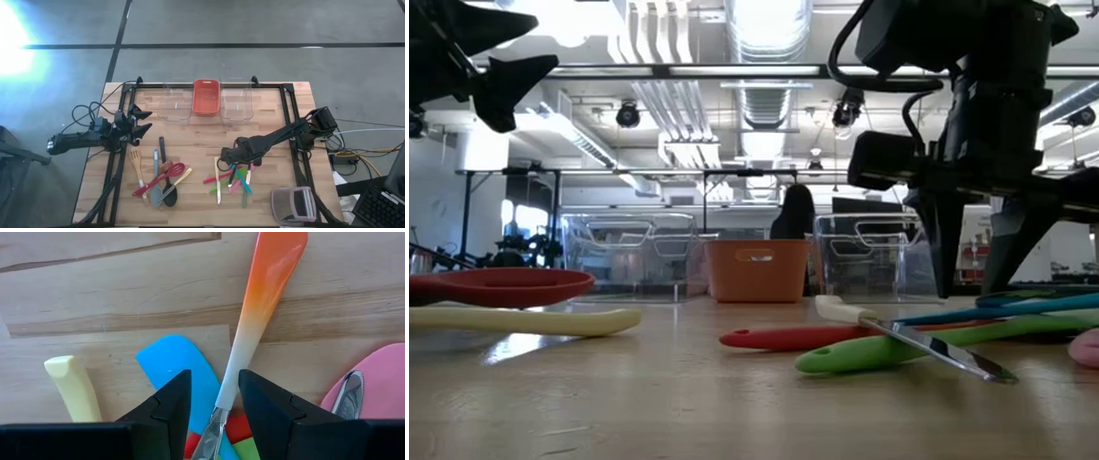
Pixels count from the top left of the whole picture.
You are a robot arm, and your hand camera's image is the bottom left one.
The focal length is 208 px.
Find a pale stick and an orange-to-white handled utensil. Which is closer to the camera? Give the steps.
Pale stick: at (69, 384), depth ≈ 13.7 cm
Orange-to-white handled utensil: at (257, 314), depth ≈ 10.6 cm
Depths: 10.6 < 13.7
Closer to the camera: orange-to-white handled utensil
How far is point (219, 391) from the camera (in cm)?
12.5
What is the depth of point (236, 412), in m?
0.129
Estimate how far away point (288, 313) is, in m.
0.107
